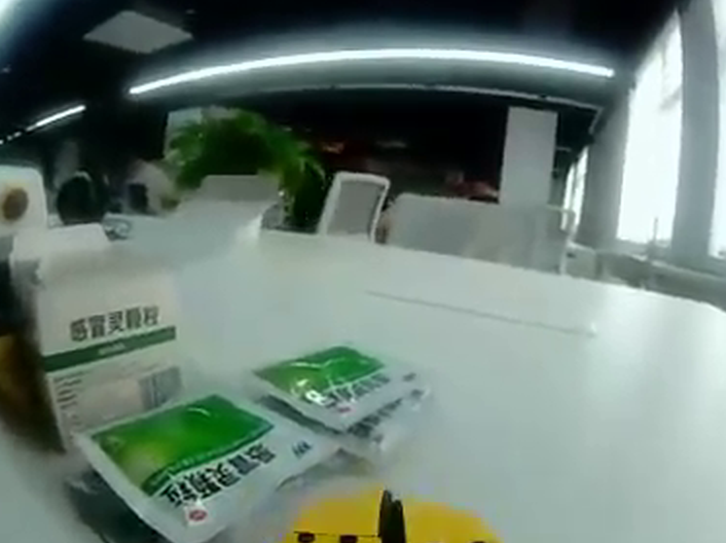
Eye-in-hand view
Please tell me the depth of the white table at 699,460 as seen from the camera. 157 mm.
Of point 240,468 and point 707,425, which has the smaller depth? Point 240,468.
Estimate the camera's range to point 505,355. 332 mm.
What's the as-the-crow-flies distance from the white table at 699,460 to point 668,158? 3178 mm.
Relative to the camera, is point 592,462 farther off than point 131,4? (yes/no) No.
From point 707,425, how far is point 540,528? 184 mm.
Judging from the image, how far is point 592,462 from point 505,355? 165 mm.
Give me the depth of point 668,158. 2371 mm.
